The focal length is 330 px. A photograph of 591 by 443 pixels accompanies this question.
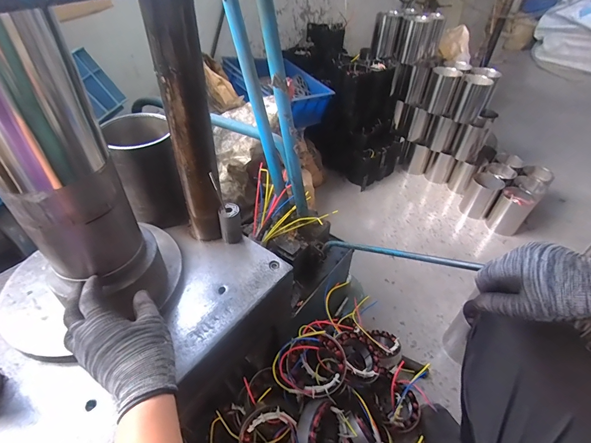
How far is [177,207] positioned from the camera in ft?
2.047

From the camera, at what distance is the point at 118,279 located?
1.448ft

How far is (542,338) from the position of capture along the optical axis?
426 mm

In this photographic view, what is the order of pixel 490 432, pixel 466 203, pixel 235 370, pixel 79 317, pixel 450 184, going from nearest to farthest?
1. pixel 79 317
2. pixel 490 432
3. pixel 235 370
4. pixel 466 203
5. pixel 450 184

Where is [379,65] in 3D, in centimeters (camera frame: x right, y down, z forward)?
(35.7, -65.8, 138.0)

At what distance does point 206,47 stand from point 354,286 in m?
0.922

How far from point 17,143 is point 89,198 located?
0.083 meters

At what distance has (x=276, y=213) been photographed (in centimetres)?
77.0

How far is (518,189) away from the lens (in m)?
1.277

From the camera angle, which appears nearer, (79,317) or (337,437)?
(79,317)

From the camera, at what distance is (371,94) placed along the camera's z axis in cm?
140.8

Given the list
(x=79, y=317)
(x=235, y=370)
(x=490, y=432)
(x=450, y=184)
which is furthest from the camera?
(x=450, y=184)

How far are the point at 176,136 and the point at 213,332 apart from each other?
0.984ft

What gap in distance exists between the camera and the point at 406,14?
1.446 metres

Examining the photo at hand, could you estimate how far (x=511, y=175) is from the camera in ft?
4.587

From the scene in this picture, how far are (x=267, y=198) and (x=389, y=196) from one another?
88.0cm

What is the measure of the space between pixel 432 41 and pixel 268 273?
4.692 feet

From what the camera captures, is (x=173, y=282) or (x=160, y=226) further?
(x=160, y=226)

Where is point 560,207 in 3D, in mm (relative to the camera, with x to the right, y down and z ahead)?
(1136, -59, 1401)

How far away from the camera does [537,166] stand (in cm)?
142.0

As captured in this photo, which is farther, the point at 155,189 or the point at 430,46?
the point at 430,46

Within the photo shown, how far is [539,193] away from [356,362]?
1057 mm

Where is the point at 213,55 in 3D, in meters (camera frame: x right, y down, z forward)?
(-0.271, -0.546, 1.074)
